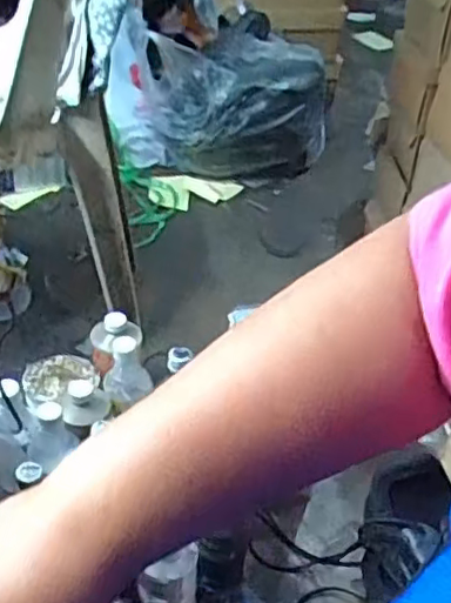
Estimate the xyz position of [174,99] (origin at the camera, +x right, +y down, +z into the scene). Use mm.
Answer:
(-108, -406, 1537)

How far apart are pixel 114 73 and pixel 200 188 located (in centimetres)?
31.2

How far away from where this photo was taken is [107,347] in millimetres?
982

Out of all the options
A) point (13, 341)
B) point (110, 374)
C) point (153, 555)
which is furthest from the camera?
point (13, 341)

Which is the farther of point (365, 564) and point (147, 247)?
point (147, 247)

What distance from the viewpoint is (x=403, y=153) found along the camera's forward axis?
4.151 ft

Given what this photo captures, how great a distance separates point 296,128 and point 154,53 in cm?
33.9

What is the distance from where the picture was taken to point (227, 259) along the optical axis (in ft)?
4.680

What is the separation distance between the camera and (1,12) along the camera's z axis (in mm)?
1695

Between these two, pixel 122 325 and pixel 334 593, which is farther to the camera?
pixel 122 325

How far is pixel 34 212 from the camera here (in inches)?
60.65

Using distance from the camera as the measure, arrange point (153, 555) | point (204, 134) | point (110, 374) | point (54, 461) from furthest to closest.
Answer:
point (204, 134) → point (110, 374) → point (54, 461) → point (153, 555)

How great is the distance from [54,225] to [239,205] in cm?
40.0

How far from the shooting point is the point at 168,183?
5.147 ft

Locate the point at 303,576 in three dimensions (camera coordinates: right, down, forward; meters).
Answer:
(0.099, 0.347, 0.855)

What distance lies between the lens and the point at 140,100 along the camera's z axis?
5.218ft

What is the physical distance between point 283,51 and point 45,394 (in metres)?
0.955

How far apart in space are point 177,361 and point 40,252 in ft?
2.019

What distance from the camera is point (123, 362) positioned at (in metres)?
0.924

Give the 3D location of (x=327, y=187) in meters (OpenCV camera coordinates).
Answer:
(0.222, -0.243, 1.639)

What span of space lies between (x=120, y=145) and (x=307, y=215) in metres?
0.441

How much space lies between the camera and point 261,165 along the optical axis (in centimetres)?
161.3
